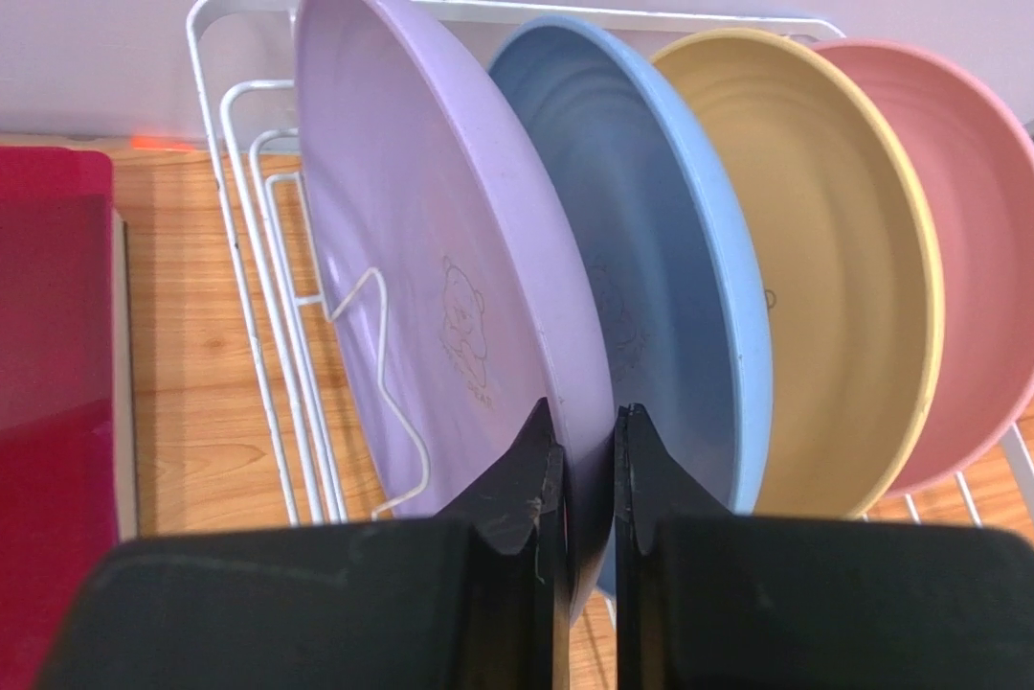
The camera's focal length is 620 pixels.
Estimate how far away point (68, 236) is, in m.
0.244
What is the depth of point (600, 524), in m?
0.075
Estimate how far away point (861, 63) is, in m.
0.238
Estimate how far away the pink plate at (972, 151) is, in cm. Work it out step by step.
True span ~ 14.8 cm
Edge pixels: (923, 51), (989, 447)
Span in the image = sqrt((989 - 923)**2 + (447 - 51)**2) = 401 px
Depth = focal length * true span / span in the image = 620 * 14.8 / 401 = 22.9 cm
